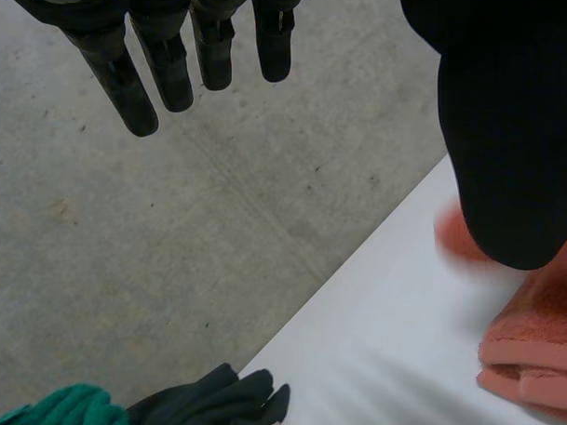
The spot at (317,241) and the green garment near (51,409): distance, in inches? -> Around 18.5 in
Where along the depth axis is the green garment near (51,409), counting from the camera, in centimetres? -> Around 35.6 cm
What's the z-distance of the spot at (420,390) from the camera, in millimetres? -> Around 300 mm
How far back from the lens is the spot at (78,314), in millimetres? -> Around 587 mm
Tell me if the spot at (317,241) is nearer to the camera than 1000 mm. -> Yes
